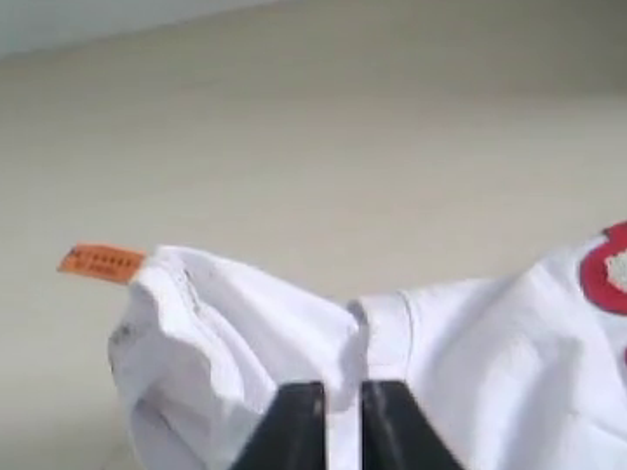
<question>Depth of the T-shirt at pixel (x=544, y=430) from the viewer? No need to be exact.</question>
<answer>about 0.27 m</answer>
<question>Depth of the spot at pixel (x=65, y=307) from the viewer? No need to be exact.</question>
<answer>about 0.43 m</answer>
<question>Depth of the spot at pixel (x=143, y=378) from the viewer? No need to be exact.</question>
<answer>about 0.29 m</answer>
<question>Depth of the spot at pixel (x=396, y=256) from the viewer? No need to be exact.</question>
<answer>about 0.42 m</answer>
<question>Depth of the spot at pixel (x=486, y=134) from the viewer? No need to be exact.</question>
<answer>about 0.49 m</answer>
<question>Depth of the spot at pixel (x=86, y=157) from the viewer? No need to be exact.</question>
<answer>about 0.53 m</answer>
